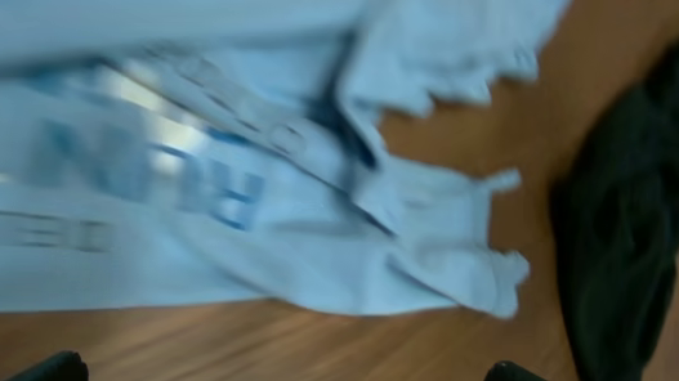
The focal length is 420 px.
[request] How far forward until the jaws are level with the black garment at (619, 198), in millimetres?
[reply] 256 mm
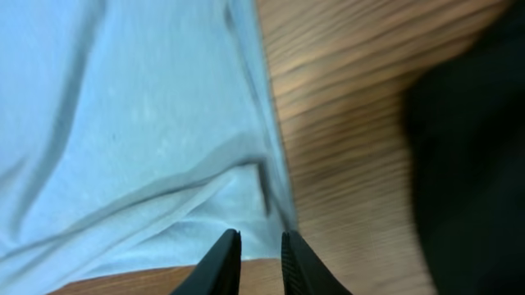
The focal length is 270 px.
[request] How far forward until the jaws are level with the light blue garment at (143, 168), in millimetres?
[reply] 109 mm
